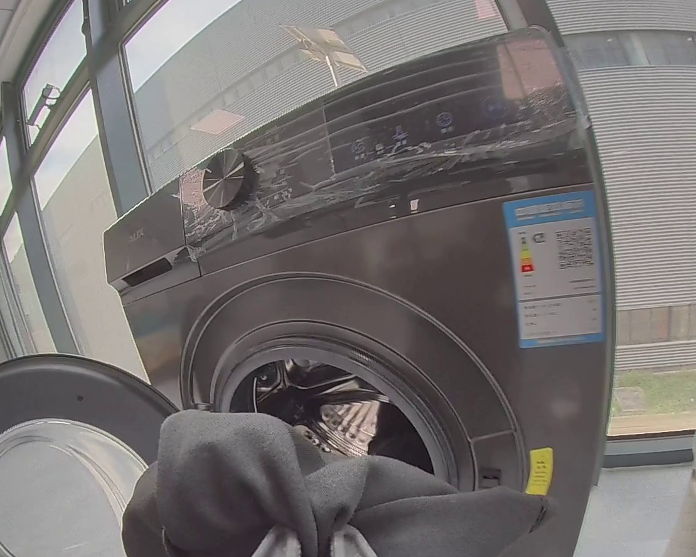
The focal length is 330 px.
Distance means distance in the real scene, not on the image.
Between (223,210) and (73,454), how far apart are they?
36.8 centimetres

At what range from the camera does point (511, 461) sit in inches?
10.01

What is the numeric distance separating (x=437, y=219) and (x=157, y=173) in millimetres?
1432

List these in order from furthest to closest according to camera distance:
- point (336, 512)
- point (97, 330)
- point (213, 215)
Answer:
point (97, 330)
point (213, 215)
point (336, 512)

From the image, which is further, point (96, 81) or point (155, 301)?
point (96, 81)

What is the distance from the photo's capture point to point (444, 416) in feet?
0.922

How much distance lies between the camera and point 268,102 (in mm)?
1045

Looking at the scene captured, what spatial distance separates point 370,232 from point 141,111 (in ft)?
5.140

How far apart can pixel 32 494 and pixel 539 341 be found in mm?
608

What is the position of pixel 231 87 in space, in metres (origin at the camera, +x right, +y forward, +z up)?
(-0.398, 1.091, 0.711)

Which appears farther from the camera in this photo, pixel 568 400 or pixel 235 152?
pixel 235 152

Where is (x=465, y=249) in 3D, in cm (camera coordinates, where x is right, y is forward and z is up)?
(8.9, 24.7, 2.4)

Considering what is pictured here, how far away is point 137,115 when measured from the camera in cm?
129.1

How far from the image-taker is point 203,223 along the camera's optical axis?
13.13 inches

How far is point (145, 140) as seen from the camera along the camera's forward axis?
128.9 centimetres

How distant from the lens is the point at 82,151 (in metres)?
1.478

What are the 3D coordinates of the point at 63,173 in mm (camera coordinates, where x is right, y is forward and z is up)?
(-1739, 1611, 764)

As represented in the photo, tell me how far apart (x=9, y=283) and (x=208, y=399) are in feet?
11.926

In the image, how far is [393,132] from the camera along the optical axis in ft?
0.817

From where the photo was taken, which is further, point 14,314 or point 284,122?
point 14,314

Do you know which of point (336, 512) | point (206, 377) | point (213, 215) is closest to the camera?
point (336, 512)

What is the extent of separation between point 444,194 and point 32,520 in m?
0.614

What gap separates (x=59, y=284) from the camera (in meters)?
1.861
